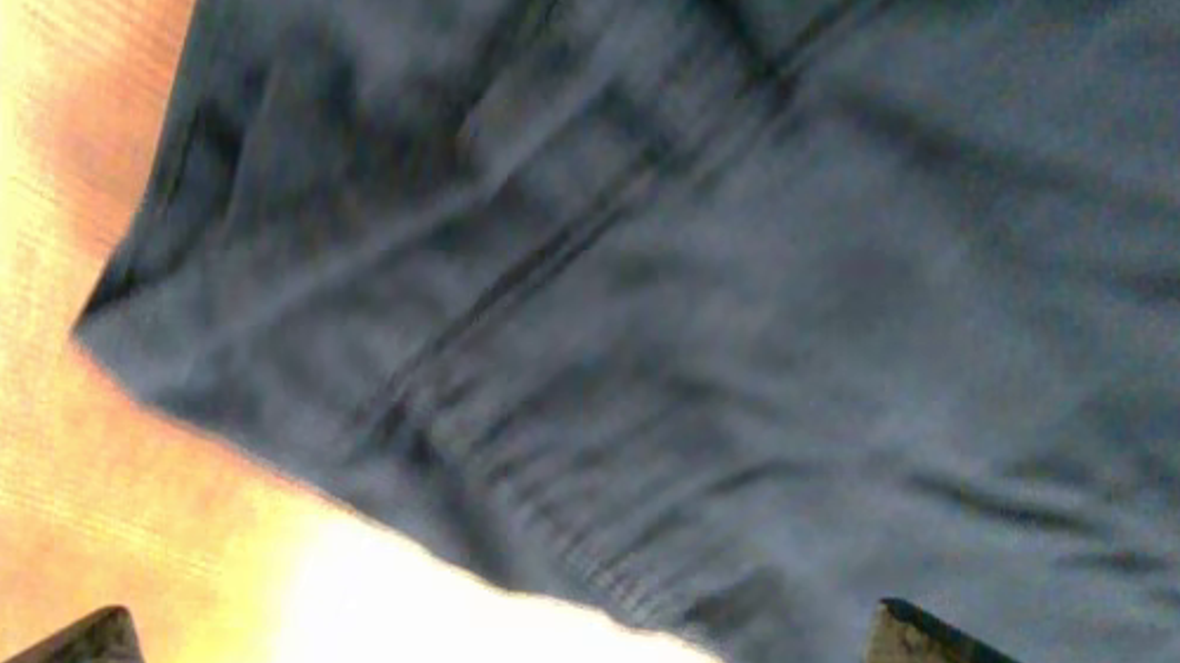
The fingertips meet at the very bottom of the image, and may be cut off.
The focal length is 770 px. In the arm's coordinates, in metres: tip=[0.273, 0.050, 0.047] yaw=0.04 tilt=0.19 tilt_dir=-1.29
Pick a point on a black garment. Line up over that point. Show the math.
Black garment: pixel (704, 265)
Going straight down, the gripper lands at: (492, 358)
Error right in the image ≈ 0.038 m
Error up in the image ≈ 0.019 m
Image right, in the arm's axes = (cos(yaw), sin(yaw)) = (cos(0.04), sin(0.04)) = (0.999, 0.040)
Image up, in the arm's axes = (-sin(yaw), cos(yaw)) = (-0.040, 0.999)
Move = error right × image right + error up × image up = 0.038 × (0.999, 0.040) + 0.019 × (-0.040, 0.999) = (0.037, 0.021) m
Target = tip + move = (0.273, 0.050) + (0.037, 0.021) = (0.310, 0.071) m
Distance to move = √(0.037² + 0.021²) = 0.043 m
Lined up before the move (within 0.02 m)? 0.043 ≥ 0.02, so no
